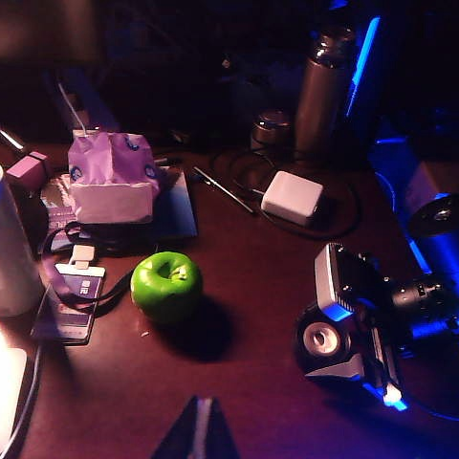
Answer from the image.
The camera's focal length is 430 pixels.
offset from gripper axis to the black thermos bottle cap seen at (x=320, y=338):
right: 8.8 centimeters / down: 25.1 centimeters
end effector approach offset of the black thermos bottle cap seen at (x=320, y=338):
29.1 centimeters
